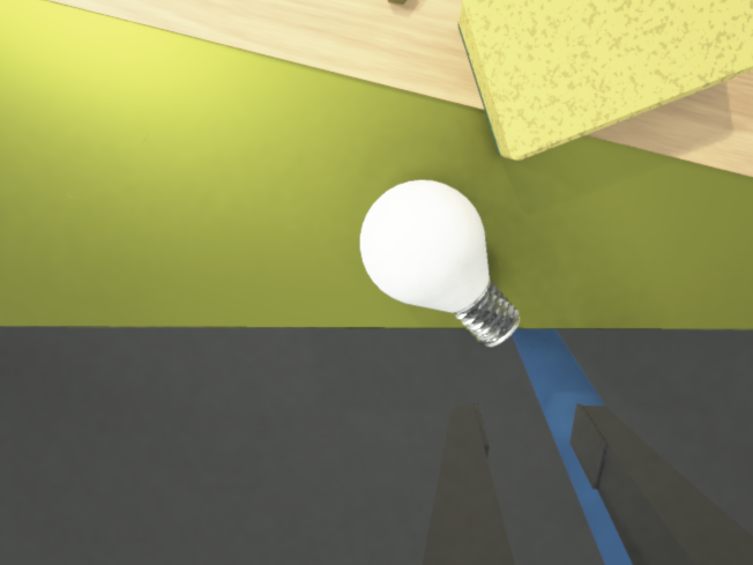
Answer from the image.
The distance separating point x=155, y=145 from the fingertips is 22 cm.
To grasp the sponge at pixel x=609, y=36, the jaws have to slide right.
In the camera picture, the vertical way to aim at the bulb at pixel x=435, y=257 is up.
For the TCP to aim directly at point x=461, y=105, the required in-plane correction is 1 cm left and 10 cm up.
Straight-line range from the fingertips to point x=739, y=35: 16 cm.
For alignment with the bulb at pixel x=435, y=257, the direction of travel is left.
